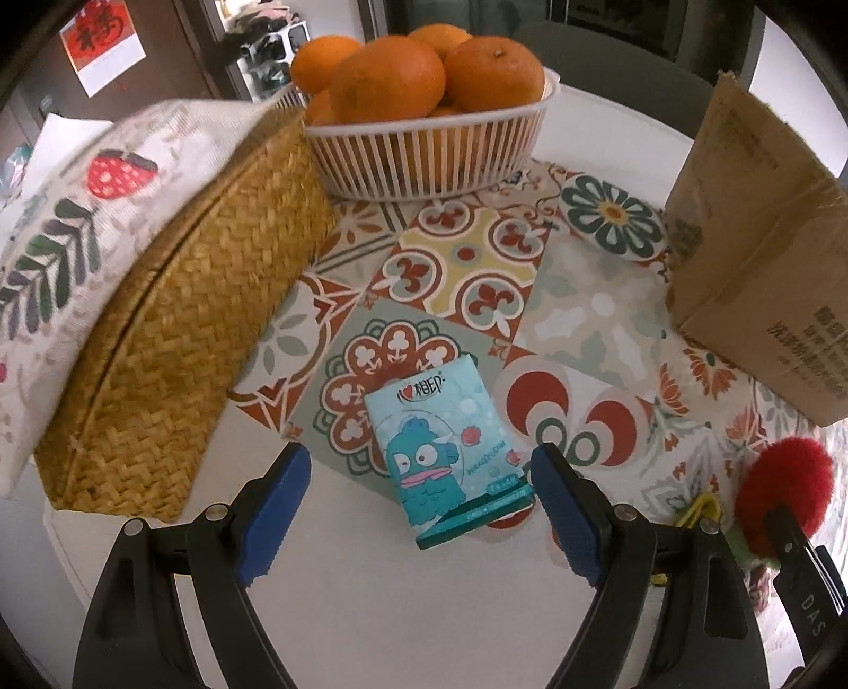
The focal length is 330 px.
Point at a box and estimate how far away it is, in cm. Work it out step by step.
Location: (451, 460)
Edges: (389, 474), (504, 427)
Size in the image = √((504 - 389)² + (474 - 427)²) = 124 px
True size ≈ 5.0 cm
Depth = focal length × true size / size in the image = 330 × 5.0 / 124 = 13.3 cm
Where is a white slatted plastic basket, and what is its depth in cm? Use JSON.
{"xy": [457, 154], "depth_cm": 18.0}
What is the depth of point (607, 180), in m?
0.227
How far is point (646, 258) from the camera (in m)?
0.189
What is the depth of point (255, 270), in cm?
16.1
